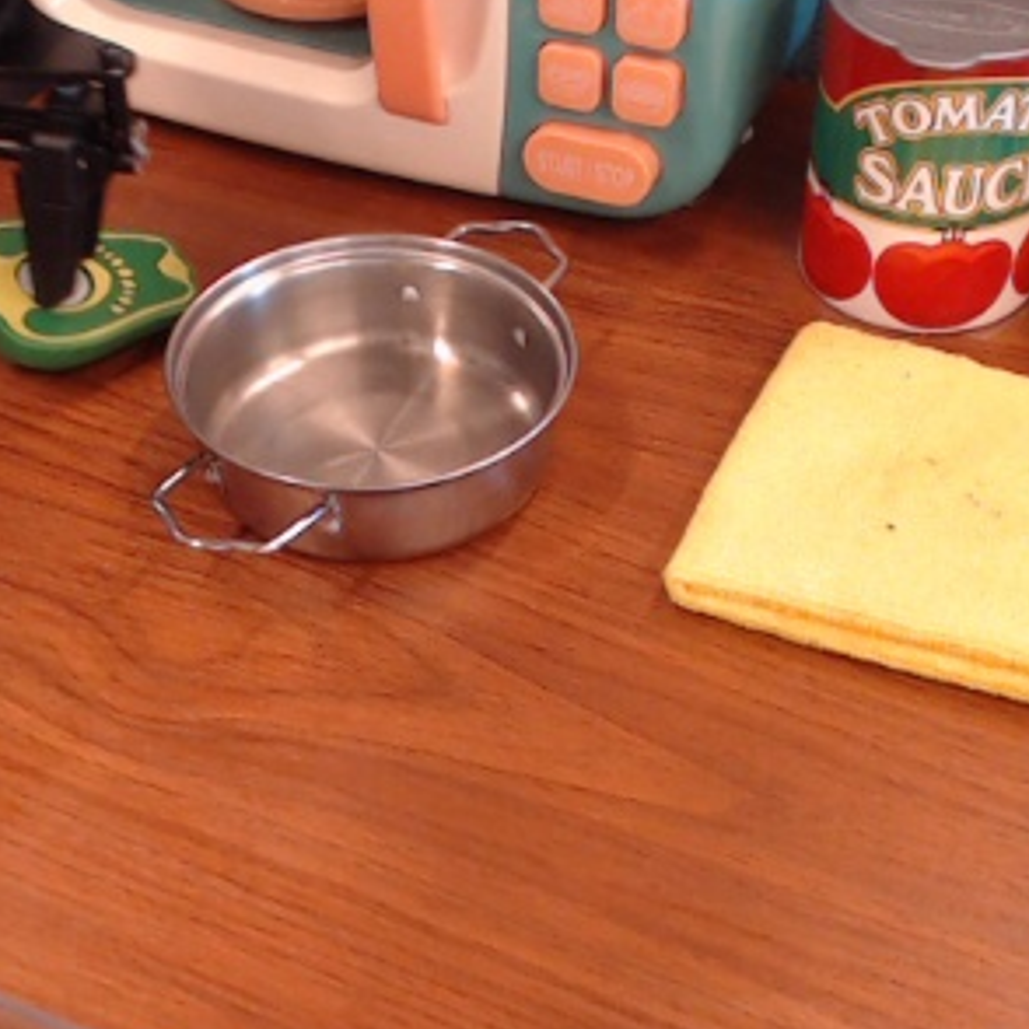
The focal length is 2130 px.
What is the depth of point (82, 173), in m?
0.522
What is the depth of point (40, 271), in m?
0.538
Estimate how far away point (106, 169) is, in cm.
52.3
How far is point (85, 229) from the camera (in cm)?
55.3
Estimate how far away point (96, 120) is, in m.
0.525
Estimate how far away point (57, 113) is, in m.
0.514
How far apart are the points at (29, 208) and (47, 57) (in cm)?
3.6
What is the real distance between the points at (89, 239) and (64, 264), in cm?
2.3
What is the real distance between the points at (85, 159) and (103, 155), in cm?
0.5
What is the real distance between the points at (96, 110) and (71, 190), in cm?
2.2
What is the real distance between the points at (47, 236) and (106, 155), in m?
0.026
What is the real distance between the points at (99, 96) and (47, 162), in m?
0.020
